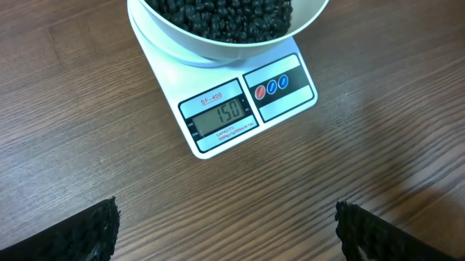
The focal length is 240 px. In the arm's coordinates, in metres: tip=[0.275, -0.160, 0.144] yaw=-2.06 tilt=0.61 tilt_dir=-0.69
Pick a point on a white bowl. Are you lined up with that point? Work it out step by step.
White bowl: pixel (208, 48)
Spot straight below the gripper: (211, 182)
Offset right in the image ≈ -0.009 m
Offset up in the image ≈ 0.105 m
Image right, in the arm's axes = (cos(yaw), sin(yaw)) = (cos(-2.06), sin(-2.06)) = (-0.470, -0.883)
Image up, in the arm's axes = (-sin(yaw), cos(yaw)) = (0.883, -0.470)
Move = offset right × image right + offset up × image up = -0.009 × (-0.470, -0.883) + 0.105 × (0.883, -0.470) = (0.097, -0.041) m
Goal = tip + move = (0.275, -0.160) + (0.097, -0.041) = (0.372, -0.201) m
Length of the move = √(0.097² + (-0.041)²) = 0.105 m
Lined up (within 0.02 m)? 0.105 ≥ 0.02, so no
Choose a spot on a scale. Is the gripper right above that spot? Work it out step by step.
Scale: pixel (233, 97)
Spot straight below the gripper: (211, 182)
Offset right in the image ≈ 0.020 m
Offset up in the image ≈ 0.089 m
Image right, in the arm's axes = (cos(yaw), sin(yaw)) = (cos(-2.06), sin(-2.06)) = (-0.470, -0.883)
Image up, in the arm's axes = (-sin(yaw), cos(yaw)) = (0.883, -0.470)
Move = offset right × image right + offset up × image up = 0.020 × (-0.470, -0.883) + 0.089 × (0.883, -0.470) = (0.069, -0.059) m
Goal = tip + move = (0.275, -0.160) + (0.069, -0.059) = (0.344, -0.219) m
Length of the move = √(0.069² + (-0.059)²) = 0.091 m
Lined up (within 0.02 m)? 0.091 ≥ 0.02, so no
